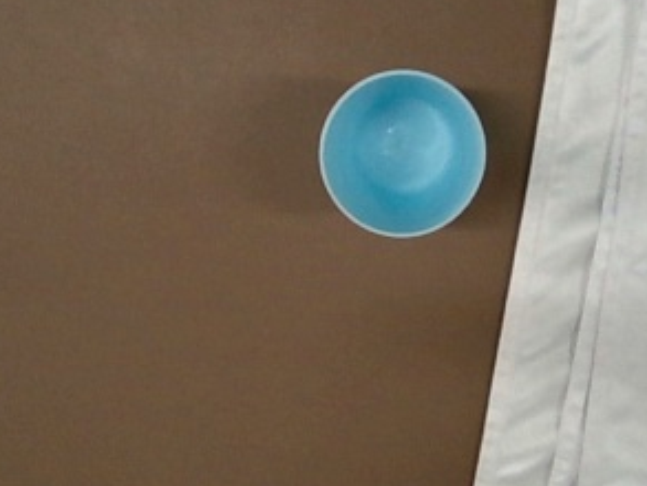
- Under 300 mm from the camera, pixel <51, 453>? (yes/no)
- No
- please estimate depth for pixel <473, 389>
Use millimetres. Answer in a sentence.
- The distance between the camera and pixel <473, 389> comes out to 491 mm.
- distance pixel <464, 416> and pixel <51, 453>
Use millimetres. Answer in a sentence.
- A straight line from pixel <464, 416> to pixel <51, 453> would be 250 mm long.
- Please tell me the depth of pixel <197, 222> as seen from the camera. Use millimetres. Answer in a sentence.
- By my estimate, pixel <197, 222> is 493 mm from the camera.
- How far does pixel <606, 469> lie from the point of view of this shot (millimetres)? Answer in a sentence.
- The estimated depth of pixel <606, 469> from the camera is 487 mm.
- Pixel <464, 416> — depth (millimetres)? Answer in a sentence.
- The estimated depth of pixel <464, 416> from the camera is 494 mm.
